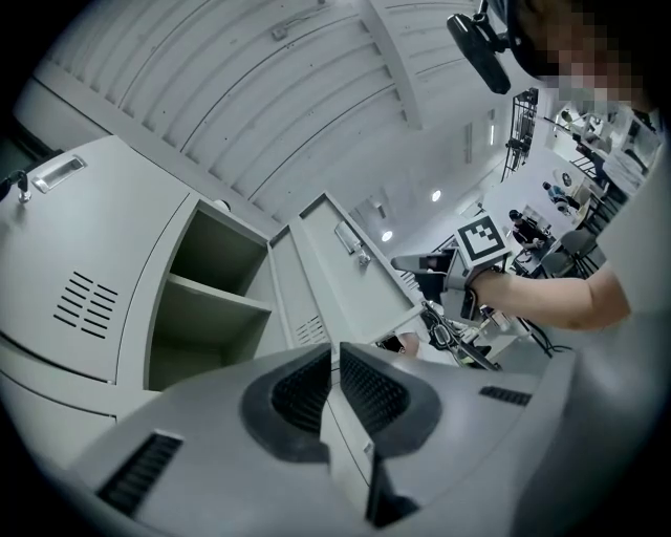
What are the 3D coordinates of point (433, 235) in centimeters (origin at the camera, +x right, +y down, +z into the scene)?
(420.9, -133.2, 623.6)

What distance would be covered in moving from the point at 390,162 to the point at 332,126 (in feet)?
2.507

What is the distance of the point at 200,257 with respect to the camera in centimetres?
41.9

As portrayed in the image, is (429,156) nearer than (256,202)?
No

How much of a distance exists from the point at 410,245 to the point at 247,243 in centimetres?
711.7

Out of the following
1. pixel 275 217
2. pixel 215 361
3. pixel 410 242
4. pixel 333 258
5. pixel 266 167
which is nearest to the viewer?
pixel 333 258

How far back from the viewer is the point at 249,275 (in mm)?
535

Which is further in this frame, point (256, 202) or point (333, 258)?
point (256, 202)

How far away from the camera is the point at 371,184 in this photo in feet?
5.553

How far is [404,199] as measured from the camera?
4867 millimetres

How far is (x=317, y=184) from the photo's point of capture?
59.08 inches

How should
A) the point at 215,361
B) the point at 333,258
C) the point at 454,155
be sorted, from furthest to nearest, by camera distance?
the point at 454,155
the point at 215,361
the point at 333,258

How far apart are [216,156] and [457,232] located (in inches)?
63.17

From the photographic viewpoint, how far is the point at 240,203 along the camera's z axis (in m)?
1.244

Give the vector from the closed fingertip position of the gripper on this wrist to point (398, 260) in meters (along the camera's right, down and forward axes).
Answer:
(0.104, -0.063, 0.166)

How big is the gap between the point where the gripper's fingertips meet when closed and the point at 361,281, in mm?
205

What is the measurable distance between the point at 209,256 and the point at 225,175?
3.706ft

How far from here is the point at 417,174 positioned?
13.892 ft

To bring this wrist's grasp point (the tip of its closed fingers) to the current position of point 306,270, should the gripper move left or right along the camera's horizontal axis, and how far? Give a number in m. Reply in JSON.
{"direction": "left", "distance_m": 0.080}

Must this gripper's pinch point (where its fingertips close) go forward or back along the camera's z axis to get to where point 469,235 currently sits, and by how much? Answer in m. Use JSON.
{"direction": "forward", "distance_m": 0.071}

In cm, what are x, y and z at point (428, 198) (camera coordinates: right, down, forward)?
(344.3, -254.1, 524.3)

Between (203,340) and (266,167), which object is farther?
(266,167)

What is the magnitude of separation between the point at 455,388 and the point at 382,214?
5.501m

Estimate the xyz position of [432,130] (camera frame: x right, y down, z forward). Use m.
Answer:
(1.124, -1.599, 1.354)

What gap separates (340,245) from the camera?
0.377 metres

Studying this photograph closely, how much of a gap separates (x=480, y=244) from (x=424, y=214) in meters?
6.933

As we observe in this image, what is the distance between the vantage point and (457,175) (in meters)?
4.103
